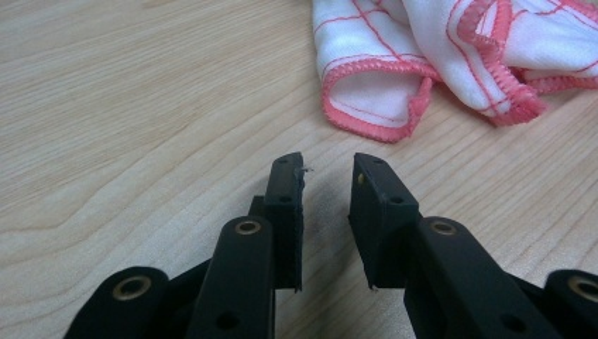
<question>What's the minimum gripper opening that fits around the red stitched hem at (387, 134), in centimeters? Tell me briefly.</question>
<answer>Close to 4 cm.</answer>
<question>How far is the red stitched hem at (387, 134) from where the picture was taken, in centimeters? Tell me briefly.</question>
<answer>Approximately 12 cm.</answer>
